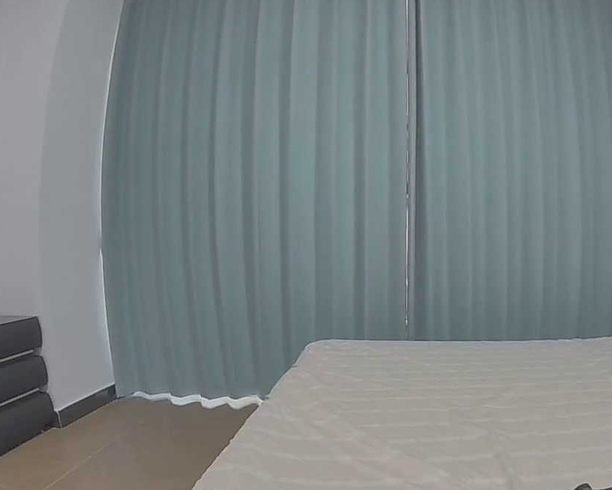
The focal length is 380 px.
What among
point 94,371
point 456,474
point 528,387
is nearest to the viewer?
point 456,474

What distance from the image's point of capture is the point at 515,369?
101.6 cm

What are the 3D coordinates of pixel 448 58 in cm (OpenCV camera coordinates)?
(68.7, -99.5, 184.2)

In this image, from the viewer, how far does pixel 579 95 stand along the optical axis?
1.69 m

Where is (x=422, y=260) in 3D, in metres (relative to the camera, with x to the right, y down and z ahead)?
(0.563, 0.067, 1.830)

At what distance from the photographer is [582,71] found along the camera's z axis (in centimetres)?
169.1

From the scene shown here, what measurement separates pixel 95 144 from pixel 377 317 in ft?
5.95

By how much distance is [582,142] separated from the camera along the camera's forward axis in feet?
5.51

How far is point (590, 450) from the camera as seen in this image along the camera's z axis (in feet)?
1.60

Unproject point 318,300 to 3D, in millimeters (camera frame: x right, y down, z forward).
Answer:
(59, 279, 1941)

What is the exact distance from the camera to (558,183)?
5.579ft

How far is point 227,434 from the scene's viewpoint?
162.9 cm

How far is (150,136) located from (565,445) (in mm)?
2298

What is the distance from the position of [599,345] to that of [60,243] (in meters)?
2.52

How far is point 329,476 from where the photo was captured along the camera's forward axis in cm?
53.2

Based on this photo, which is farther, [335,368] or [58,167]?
[58,167]

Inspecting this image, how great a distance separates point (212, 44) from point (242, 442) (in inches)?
82.34

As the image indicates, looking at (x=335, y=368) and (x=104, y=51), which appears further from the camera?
(x=104, y=51)

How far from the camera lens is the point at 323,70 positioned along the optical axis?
1.96 meters

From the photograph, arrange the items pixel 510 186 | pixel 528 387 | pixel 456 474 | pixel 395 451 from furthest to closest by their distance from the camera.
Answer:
pixel 510 186 > pixel 528 387 > pixel 395 451 > pixel 456 474

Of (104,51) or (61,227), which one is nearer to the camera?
(61,227)

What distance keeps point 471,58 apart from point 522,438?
188.9cm

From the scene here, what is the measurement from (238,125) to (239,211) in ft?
1.47
